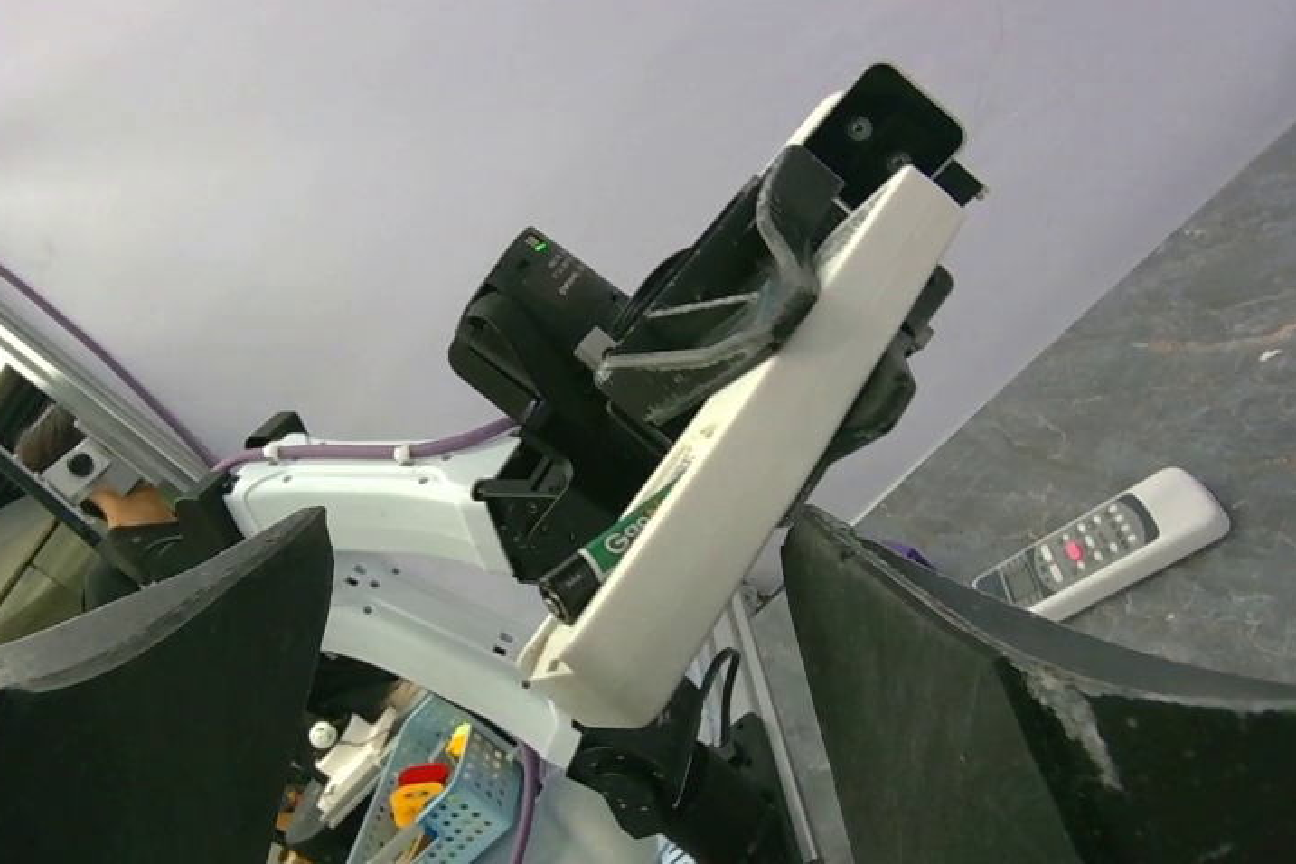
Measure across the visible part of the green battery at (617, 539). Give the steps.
True span ~ 3.4 cm
Endpoints: (549, 608), (678, 479)
Span in pixels = sqrt((678 - 549)**2 + (608 - 479)**2) = 182 px
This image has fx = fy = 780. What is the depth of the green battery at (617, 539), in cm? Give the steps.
Distance = focal length * true span / span in pixels = 780 * 3.4 / 182 = 14.6 cm
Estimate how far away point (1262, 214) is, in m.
0.534
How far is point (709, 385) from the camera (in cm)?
18.4
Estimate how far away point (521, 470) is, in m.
0.381
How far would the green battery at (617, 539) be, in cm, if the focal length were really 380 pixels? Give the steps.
Distance = focal length * true span / span in pixels = 380 * 3.4 / 182 = 7.1 cm
